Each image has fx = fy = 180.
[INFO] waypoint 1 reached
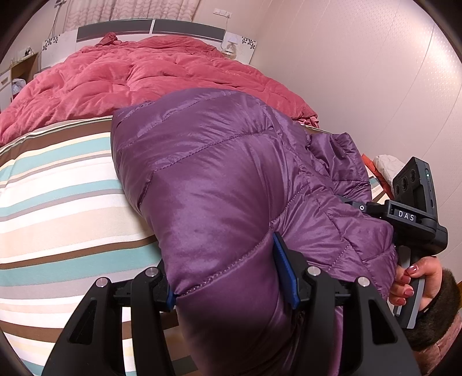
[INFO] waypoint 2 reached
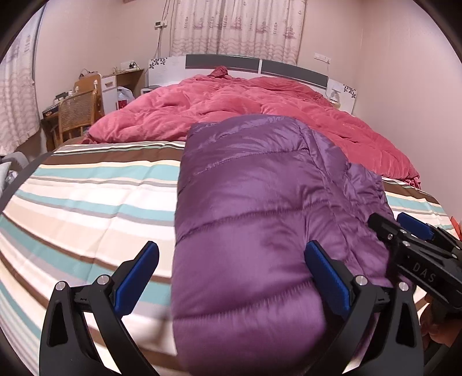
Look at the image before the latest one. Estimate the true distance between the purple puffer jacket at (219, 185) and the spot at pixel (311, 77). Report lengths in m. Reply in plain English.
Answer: Straight line: 1.949 m.
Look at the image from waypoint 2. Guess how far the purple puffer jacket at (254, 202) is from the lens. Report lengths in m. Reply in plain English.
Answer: 0.123 m or so.
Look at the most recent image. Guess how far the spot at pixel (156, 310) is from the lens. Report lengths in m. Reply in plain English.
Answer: About 0.136 m from the camera.
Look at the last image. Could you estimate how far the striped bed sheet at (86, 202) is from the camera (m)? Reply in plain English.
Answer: I'd estimate 0.228 m.
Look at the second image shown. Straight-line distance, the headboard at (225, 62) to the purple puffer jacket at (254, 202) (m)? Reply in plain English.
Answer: Just about 2.271 m.
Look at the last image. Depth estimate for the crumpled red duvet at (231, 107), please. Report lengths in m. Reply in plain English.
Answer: I'd say 0.658 m.
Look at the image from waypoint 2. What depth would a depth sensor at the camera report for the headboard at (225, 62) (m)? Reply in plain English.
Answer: The depth is 1.727 m.
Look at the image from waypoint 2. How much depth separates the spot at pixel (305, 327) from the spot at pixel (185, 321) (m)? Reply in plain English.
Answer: The spot at pixel (185, 321) is farther by 0.023 m.
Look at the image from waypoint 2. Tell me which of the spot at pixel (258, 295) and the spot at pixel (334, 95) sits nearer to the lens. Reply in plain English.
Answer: The spot at pixel (258, 295).
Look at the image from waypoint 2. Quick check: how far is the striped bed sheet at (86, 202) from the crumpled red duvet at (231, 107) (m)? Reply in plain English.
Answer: Approximately 0.616 m.
